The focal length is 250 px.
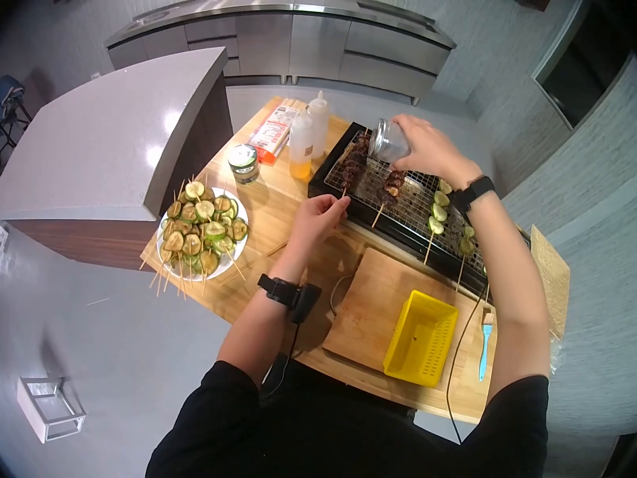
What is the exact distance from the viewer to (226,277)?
457mm

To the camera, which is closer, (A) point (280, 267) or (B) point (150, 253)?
(A) point (280, 267)

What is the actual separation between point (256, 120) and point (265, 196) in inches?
10.19

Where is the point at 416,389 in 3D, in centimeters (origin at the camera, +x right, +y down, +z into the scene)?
(20.2, 30.4, 40.1)

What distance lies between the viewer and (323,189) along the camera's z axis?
484mm

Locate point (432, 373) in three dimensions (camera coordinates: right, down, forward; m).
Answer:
(0.218, 0.252, 0.376)

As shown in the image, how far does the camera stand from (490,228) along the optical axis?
0.28m

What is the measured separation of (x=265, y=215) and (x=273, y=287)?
186 millimetres

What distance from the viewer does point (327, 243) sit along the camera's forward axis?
1.664ft

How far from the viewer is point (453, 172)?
320mm

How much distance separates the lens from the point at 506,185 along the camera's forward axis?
158.3cm

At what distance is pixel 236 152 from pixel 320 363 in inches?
20.50

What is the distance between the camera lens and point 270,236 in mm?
500

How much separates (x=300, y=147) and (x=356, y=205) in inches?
6.84

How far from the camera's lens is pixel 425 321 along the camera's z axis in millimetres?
447

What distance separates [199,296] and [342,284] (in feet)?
0.94

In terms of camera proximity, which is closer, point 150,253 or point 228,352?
point 228,352

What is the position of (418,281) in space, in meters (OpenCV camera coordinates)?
(0.211, 0.087, 0.481)

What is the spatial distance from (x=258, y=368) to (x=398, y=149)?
46.1cm

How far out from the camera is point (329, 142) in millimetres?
621
